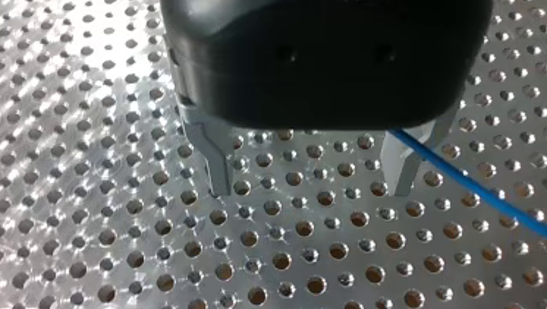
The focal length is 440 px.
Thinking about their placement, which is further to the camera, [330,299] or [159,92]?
[159,92]

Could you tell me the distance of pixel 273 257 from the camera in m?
0.22

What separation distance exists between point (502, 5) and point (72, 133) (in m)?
0.28

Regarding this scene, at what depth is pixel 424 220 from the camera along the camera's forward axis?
0.22 metres

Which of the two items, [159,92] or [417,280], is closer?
[417,280]

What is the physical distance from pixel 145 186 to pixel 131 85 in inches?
2.76

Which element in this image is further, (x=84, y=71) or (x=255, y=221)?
(x=84, y=71)

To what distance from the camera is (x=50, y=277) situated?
0.22 metres

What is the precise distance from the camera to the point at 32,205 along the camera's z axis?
0.24m

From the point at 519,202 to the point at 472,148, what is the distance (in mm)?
37

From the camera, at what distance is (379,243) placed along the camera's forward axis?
21.8 cm

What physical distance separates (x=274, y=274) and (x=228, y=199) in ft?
0.15

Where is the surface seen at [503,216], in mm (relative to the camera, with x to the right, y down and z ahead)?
(114, 31, 220)

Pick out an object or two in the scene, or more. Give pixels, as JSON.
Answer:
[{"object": "blue cable", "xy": [490, 196]}]

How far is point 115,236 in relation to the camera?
0.23m

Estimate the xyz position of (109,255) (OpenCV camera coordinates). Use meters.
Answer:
(-0.082, 0.051, 0.224)

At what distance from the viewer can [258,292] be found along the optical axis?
214 millimetres

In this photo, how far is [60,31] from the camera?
0.979ft
